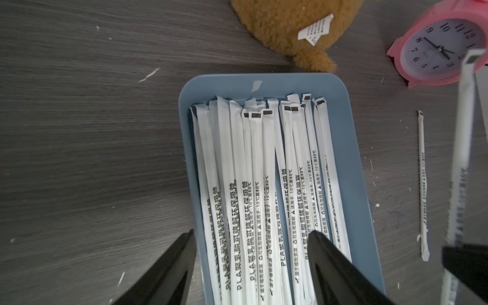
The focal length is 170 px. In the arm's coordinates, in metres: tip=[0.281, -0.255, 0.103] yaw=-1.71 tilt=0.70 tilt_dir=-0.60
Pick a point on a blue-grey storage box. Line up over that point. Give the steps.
Blue-grey storage box: pixel (263, 80)
Spot straight below the gripper: (220, 214)
Error right in the image ≈ 0.037 m
Error up in the image ≈ 0.124 m
Image right, in the arm's axes = (cos(yaw), sin(yaw)) = (cos(-1.71), sin(-1.71)) = (-0.139, -0.990)
Image up, in the arm's axes = (-sin(yaw), cos(yaw)) = (0.990, -0.139)
Move = error right × image right + error up × image up = 0.037 × (-0.139, -0.990) + 0.124 × (0.990, -0.139) = (0.118, -0.054) m
Goal = tip + move = (0.281, -0.255) + (0.118, -0.054) = (0.399, -0.309) m
Distance to move = √(0.118² + (-0.054)²) = 0.130 m
Already lined up (within 0.02 m)? 0.130 ≥ 0.02, so no
